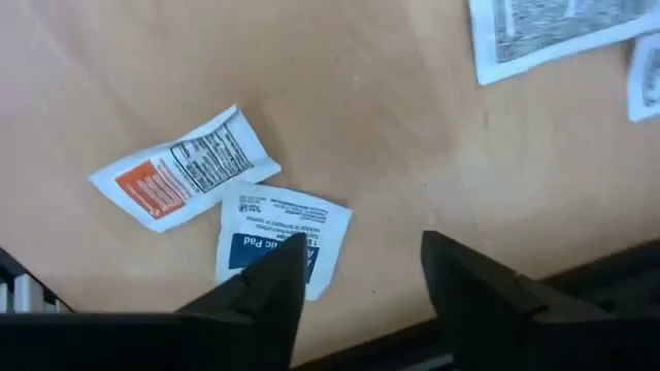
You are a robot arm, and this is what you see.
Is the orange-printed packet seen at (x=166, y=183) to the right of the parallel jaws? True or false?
False.
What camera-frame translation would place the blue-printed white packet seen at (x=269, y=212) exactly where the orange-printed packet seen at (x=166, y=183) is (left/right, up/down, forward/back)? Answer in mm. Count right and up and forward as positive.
[-36, +11, -9]
